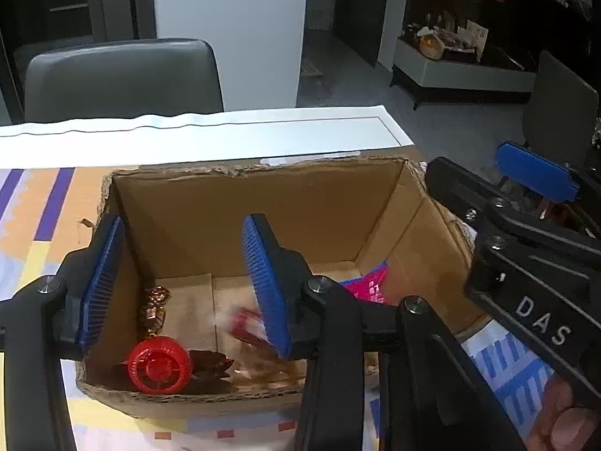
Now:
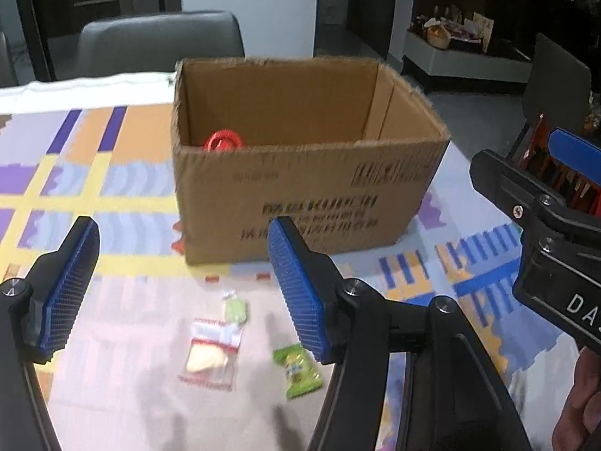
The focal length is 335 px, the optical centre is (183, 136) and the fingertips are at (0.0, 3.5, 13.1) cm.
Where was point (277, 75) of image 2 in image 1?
[258, 186]
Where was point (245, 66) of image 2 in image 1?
[208, 176]
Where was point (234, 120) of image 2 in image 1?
[193, 237]
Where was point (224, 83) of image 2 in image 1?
[178, 197]
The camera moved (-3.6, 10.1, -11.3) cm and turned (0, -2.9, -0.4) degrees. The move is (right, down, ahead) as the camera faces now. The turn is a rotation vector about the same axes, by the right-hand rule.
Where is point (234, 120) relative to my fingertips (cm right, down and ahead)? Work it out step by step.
In image 1: (193, 237)
Lens distortion: small
Corrected for the turn = (193, 237) rotated by (0, 2.9, 0.4) degrees = (209, 237)
Parallax in y = 237 - 120 = 117 px
Pixels from centre = 237 - 136 = 101 px
Depth = (focal length × move down - pixels from centre × move ahead) / parallax = (335 × 10.1 - 101 × (-11.3)) / 117 = (3383.5 - (-1141.3)) / 117 = 4524.8 / 117 = 38.7 cm
Right of the camera = (x - centre x) × depth / focal length = (234 - 183) × 38.7 / 335 = 5.9 cm
Down from the camera = (y - centre y) × depth / focal length = (120 - 136) × 38.7 / 335 = -1.8 cm
Offset = (right, down, depth) - fingertips = (5.9, -1.8, 38.7) - (0.0, 3.5, 13.1) = (5.9, -5.3, 25.6) cm
Between the fingers? no
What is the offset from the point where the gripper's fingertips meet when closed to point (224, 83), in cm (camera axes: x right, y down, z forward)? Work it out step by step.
In image 1: (178, 197)
Lens distortion: small
Corrected for the turn = (178, 197) rotated by (0, 2.9, 0.4) degrees = (195, 197)
Parallax in y = 197 - 83 = 114 px
Pixels from centre = 197 - 136 = 61 px
Depth = (focal length × move down - pixels from centre × move ahead) / parallax = (335 × 10.1 - 61 × (-11.3)) / 114 = (3383.5 - (-689.3)) / 114 = 4072.8 / 114 = 35.7 cm
Right of the camera = (x - centre x) × depth / focal length = (224 - 183) × 35.7 / 335 = 4.4 cm
Down from the camera = (y - centre y) × depth / focal length = (83 - 136) × 35.7 / 335 = -5.6 cm
Offset = (right, down, depth) - fingertips = (4.4, -5.6, 35.7) - (0.0, 3.5, 13.1) = (4.4, -9.1, 22.6) cm
Between the fingers? no
